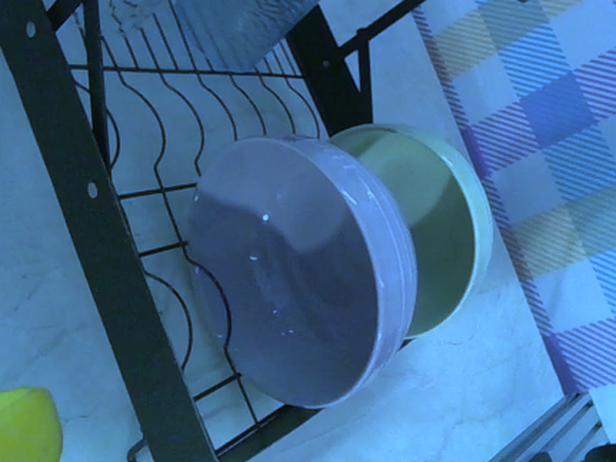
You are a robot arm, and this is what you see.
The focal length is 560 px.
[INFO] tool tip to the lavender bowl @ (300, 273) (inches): 11.3
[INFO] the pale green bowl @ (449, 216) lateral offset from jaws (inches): 3.0 to the right
